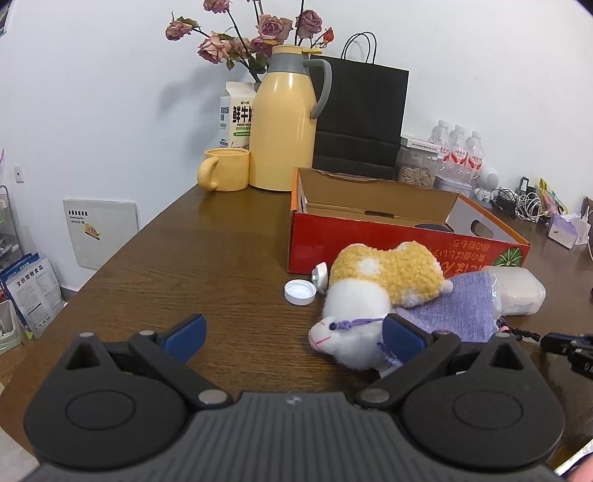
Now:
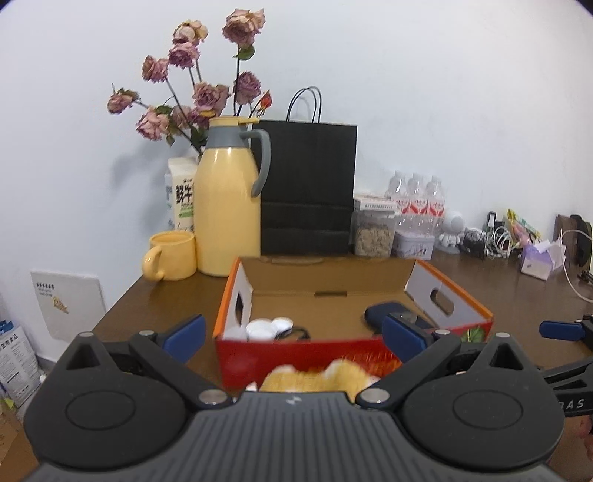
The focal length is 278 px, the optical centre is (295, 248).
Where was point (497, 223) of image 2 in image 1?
[529, 188]
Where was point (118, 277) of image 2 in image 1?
[156, 201]
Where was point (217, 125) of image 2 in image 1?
[280, 52]
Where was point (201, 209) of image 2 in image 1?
[258, 127]
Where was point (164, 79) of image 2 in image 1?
[226, 10]
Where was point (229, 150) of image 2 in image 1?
[290, 75]
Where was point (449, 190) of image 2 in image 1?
[487, 147]
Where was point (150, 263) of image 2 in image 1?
[206, 171]
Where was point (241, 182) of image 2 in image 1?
[301, 104]
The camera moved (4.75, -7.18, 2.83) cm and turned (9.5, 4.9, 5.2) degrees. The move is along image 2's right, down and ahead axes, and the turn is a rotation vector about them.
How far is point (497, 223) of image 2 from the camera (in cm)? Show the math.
In image 1: (529, 188)
Lens distortion: too large to triangulate
Depth ≈ 77.6 cm
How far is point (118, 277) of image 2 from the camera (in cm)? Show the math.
In image 1: (156, 201)
Lens distortion: too large to triangulate
Depth ≈ 79.9 cm
